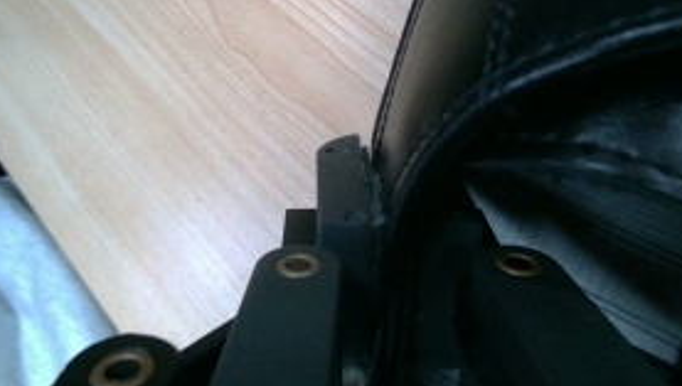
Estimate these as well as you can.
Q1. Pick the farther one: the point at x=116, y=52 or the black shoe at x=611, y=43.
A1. the point at x=116, y=52

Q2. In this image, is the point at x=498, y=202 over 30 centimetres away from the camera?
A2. no

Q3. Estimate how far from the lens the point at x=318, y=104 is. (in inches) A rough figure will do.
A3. 7 inches

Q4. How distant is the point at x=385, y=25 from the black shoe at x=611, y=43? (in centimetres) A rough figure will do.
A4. 12 centimetres

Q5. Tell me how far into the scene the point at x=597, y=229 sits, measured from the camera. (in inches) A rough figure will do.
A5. 5 inches

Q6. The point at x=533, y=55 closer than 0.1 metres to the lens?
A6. yes

